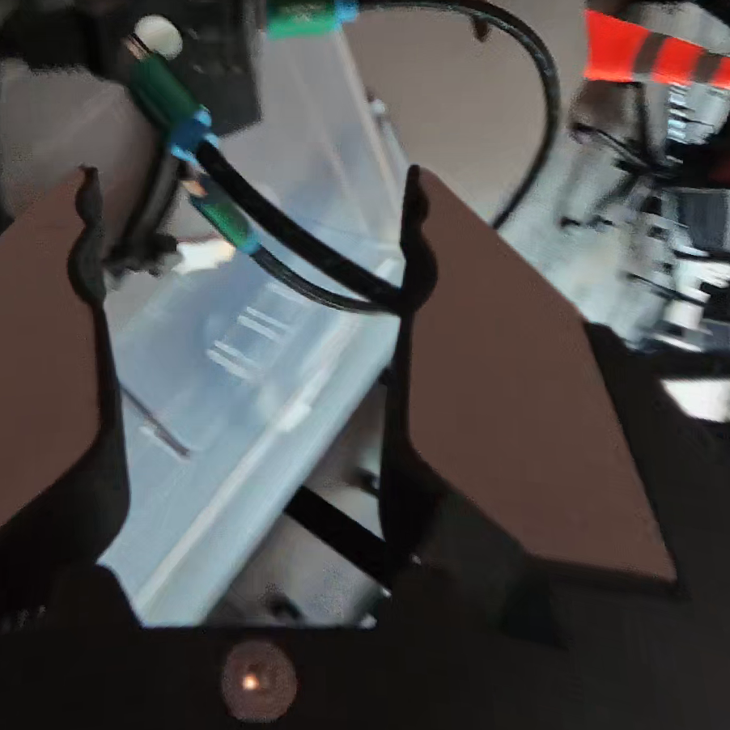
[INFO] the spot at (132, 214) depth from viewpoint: 30.0 centimeters
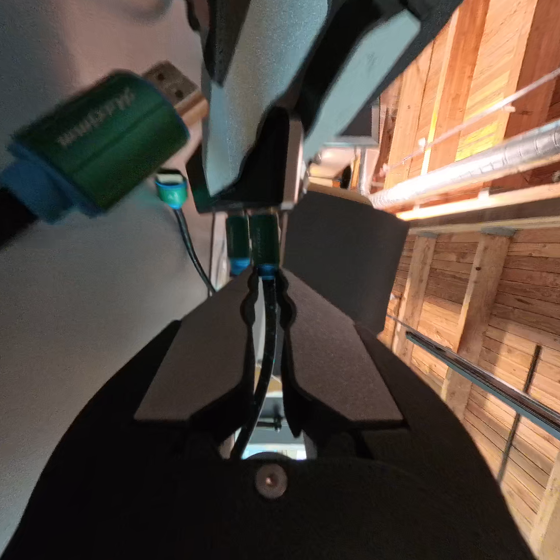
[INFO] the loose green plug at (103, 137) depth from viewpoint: 6.6 centimeters
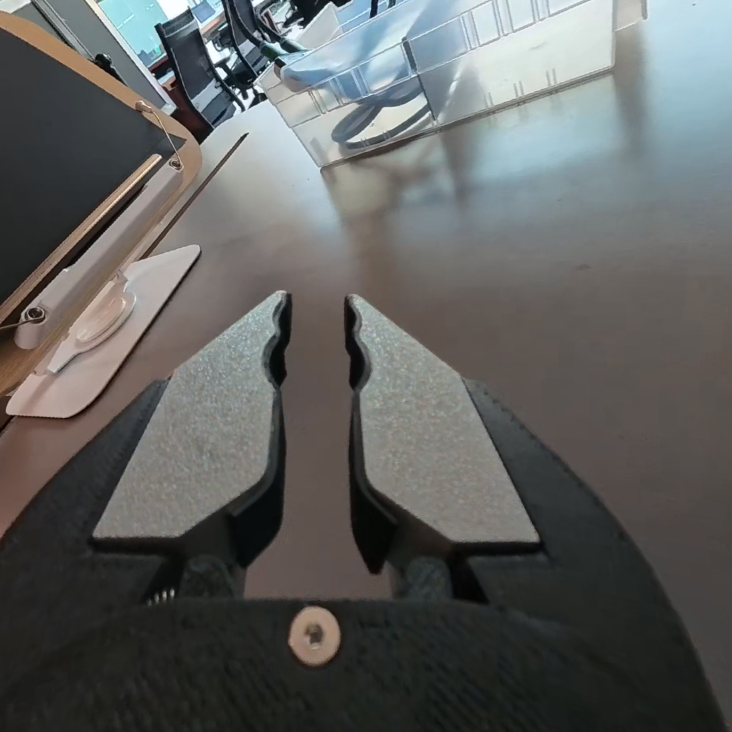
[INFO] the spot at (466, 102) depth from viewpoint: 35.8 centimeters
